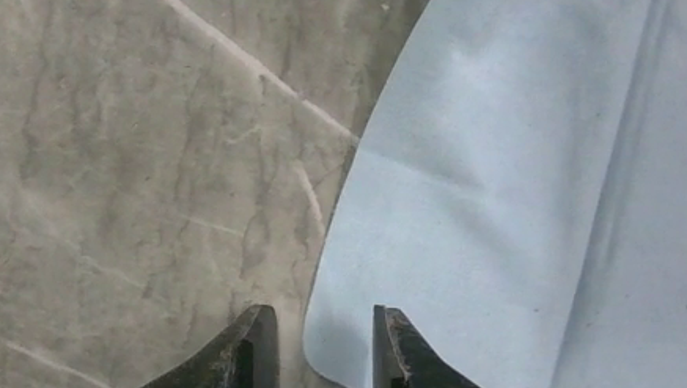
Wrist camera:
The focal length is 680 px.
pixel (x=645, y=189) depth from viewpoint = 0.178m
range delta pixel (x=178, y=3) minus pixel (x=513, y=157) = -0.022m
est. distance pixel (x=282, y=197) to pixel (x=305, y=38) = 0.035m
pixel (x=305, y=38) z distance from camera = 0.153m
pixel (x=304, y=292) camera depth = 0.155m
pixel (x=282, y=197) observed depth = 0.153m
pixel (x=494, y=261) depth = 0.167m
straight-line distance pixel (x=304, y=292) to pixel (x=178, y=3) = 0.068m
